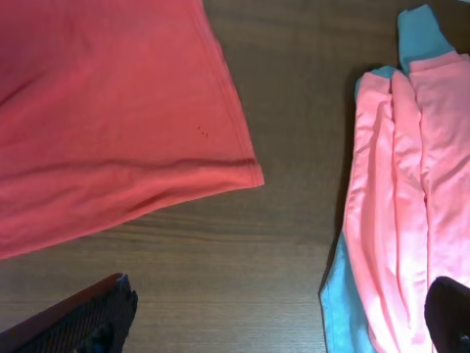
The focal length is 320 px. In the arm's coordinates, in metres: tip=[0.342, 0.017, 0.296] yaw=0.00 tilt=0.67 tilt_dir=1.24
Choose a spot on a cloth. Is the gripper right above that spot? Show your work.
Cloth: pixel (109, 135)
Spot straight below the gripper: (217, 252)
Error right in the picture ≈ -0.135 m
Error up in the picture ≈ 0.137 m
Picture right, in the arm's axes = (cos(yaw), sin(yaw)) = (cos(0.00), sin(0.00)) = (1.000, 0.000)
Picture up, in the arm's axes = (-sin(yaw), cos(yaw)) = (0.000, 1.000)
Move = error right × picture right + error up × picture up = -0.135 × (1.000, 0.000) + 0.137 × (0.000, 1.000) = (-0.135, 0.137) m
Goal = tip + move = (0.342, 0.017) + (-0.135, 0.137) = (0.207, 0.154) m
Distance to move = √((-0.135)² + 0.137²) = 0.192 m
Lined up (within 0.02 m)? 0.192 ≥ 0.02, so no
